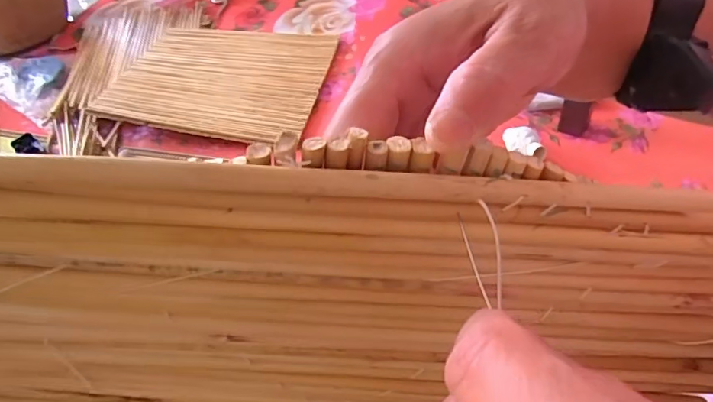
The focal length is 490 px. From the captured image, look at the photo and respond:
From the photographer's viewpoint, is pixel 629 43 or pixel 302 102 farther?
pixel 302 102

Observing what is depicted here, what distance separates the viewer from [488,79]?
145 millimetres

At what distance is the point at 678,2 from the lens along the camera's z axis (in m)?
0.238

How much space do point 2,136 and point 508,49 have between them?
1370mm

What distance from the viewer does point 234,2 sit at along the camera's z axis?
4.993 feet

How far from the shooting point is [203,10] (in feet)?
4.873

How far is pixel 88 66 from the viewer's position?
48.13 inches

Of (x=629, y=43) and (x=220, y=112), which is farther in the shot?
(x=220, y=112)

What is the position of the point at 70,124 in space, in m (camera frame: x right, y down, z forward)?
(-0.665, -0.178, 1.134)

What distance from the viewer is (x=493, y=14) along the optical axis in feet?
0.539

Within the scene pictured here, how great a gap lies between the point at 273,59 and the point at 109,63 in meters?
0.419

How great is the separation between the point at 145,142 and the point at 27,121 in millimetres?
349

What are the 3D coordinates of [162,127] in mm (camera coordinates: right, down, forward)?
(-427, -163, 1077)

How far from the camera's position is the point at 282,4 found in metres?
1.476

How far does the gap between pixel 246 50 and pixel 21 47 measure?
723 millimetres

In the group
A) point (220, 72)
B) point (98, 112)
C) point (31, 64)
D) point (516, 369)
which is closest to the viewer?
point (516, 369)

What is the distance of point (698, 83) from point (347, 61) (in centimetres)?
109.6

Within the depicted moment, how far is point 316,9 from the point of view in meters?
1.426

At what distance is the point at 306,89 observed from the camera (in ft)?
3.807

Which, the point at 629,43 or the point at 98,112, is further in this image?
the point at 98,112

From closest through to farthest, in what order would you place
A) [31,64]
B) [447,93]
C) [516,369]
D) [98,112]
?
[516,369] → [447,93] → [98,112] → [31,64]

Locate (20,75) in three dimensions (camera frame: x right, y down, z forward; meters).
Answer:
(-0.869, -0.325, 1.261)

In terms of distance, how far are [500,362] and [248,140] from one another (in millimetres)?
1015
